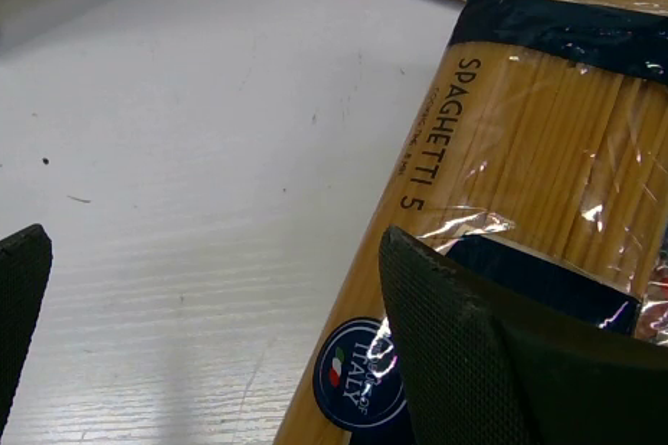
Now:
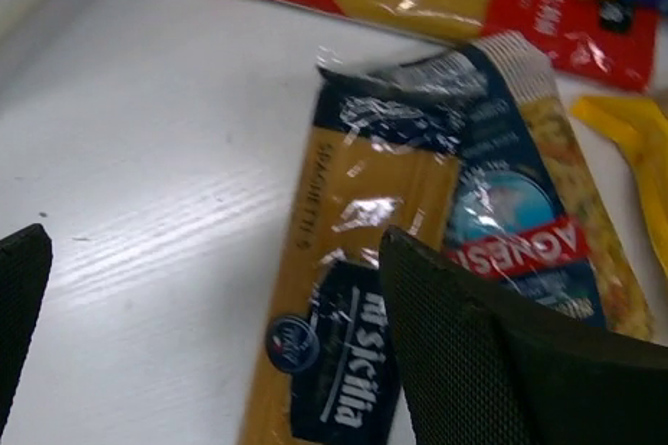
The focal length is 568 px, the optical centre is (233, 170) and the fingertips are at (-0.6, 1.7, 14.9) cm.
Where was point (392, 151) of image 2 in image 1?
[579, 73]
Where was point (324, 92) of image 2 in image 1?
[472, 4]
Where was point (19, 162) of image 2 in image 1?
[43, 99]
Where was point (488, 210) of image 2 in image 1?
out of view
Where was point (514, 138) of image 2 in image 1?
out of view
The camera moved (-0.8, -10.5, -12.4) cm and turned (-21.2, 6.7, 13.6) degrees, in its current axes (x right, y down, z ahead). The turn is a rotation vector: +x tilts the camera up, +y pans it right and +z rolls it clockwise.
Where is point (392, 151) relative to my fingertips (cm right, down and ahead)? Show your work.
Match in image 1: (579, 73)
Lens distortion: small
Without the rotation = (579, 73) rotated by (21.2, -6.7, -13.6) degrees = (482, -238)
Parallax in y = -238 - 151 = -389 px
Pixels from centre = -238 - 170 = -408 px
Depth = (focal length * move down - pixels from centre * move ahead) / parallax = (568 * (-10.5) - (-408) * (-12.4)) / (-389) = (-5964 - 5059.2) / (-389) = -11023.2 / (-389) = 28.3 cm
Right of the camera = (x - centre x) * depth / focal length = (392 - 233) * 28.3 / 568 = 7.9 cm
Down from the camera = (y - centre y) * depth / focal length = (151 - 170) * 28.3 / 568 = -0.9 cm
From the fingertips = (right, down, depth) - fingertips = (7.9, -0.9, 28.3) - (-0.6, 1.7, 14.9) = (8.5, -2.6, 13.4) cm
Would closing now pinch that exact spot? no
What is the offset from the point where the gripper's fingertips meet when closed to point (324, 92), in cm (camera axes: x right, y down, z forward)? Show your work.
Match in image 1: (472, 4)
Lens distortion: small
Without the rotation = (472, 4) rotated by (21.2, -6.7, -13.6) degrees = (360, -309)
Parallax in y = -309 - 92 = -401 px
Pixels from centre = -309 - 170 = -479 px
Depth = (focal length * move down - pixels from centre * move ahead) / parallax = (568 * (-10.5) - (-479) * (-12.4)) / (-401) = (-5964 - 5939.6) / (-401) = -11903.6 / (-401) = 29.7 cm
Right of the camera = (x - centre x) * depth / focal length = (324 - 233) * 29.7 / 568 = 4.8 cm
Down from the camera = (y - centre y) * depth / focal length = (92 - 170) * 29.7 / 568 = -4.1 cm
From the fingertips = (right, down, depth) - fingertips = (4.8, -4.1, 29.7) - (-0.6, 1.7, 14.9) = (5.4, -5.8, 14.8) cm
Would closing now pinch that exact spot? no
